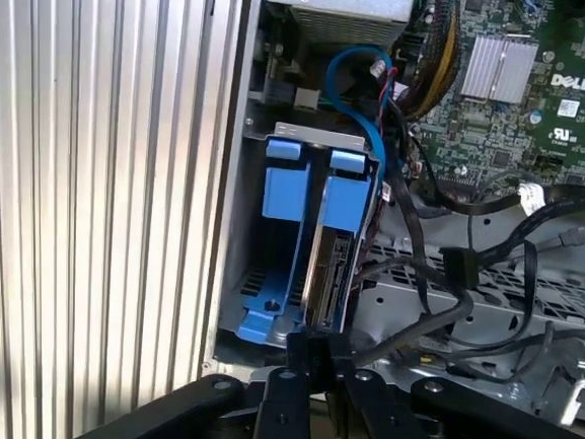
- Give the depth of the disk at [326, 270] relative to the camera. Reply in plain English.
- The range from the camera to the disk at [326, 270] is 21.7 cm.
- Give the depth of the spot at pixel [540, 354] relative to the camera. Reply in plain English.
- The range from the camera to the spot at pixel [540, 354] is 21.9 cm.
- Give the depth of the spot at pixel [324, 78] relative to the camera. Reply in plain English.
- The range from the camera to the spot at pixel [324, 78] is 26.1 cm.
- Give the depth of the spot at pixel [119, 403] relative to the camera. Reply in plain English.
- The range from the camera to the spot at pixel [119, 403] is 44.6 cm.
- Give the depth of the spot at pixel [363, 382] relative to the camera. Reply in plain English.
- The range from the camera to the spot at pixel [363, 382] is 10.7 cm.
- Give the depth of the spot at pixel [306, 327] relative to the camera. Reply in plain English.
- The range from the camera to the spot at pixel [306, 327] is 22.8 cm.
